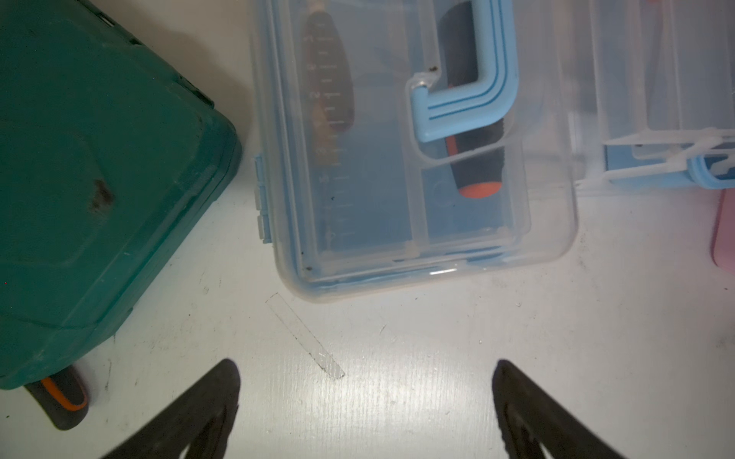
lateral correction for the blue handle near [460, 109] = right
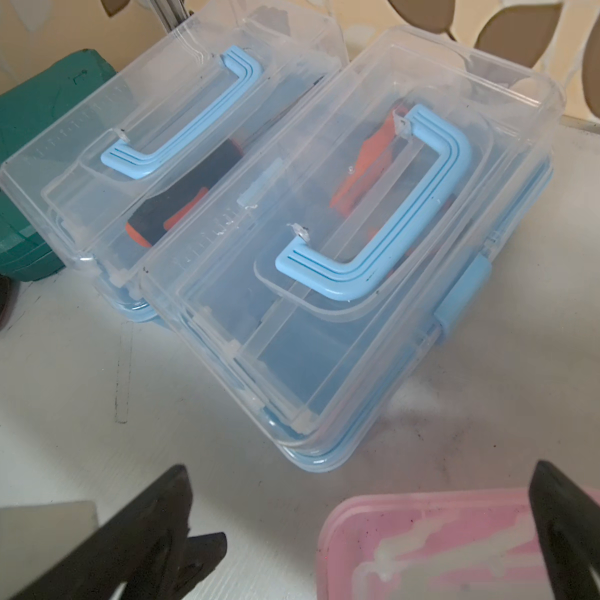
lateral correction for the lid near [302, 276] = left
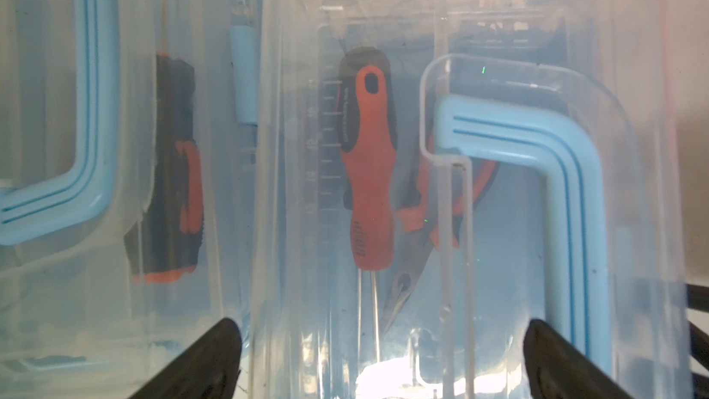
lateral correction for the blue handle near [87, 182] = left
